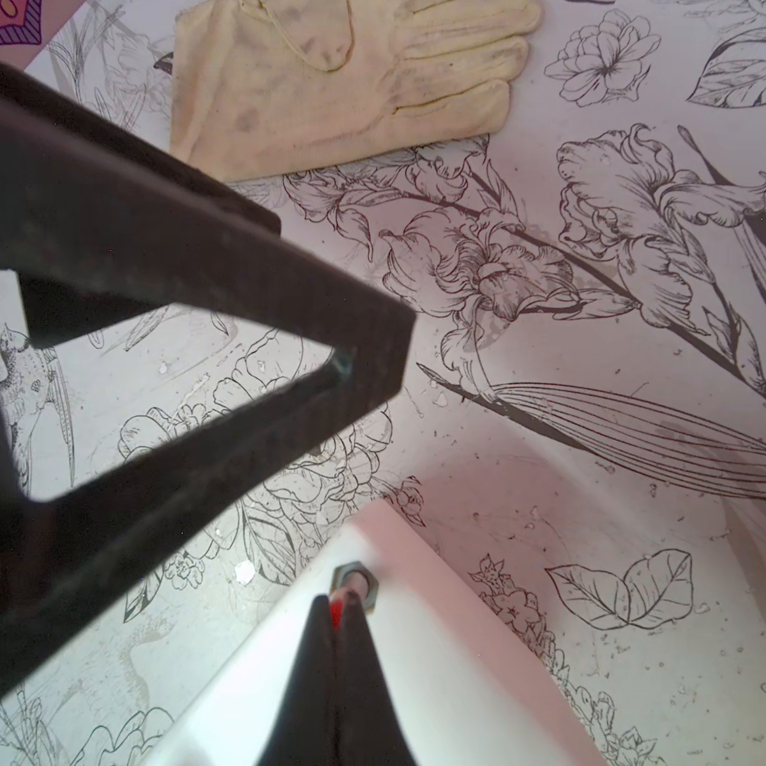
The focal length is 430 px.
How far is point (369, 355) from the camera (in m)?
0.067
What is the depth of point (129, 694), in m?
0.245
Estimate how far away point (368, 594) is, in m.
0.128
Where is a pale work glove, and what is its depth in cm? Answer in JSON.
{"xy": [307, 83], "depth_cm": 29.0}
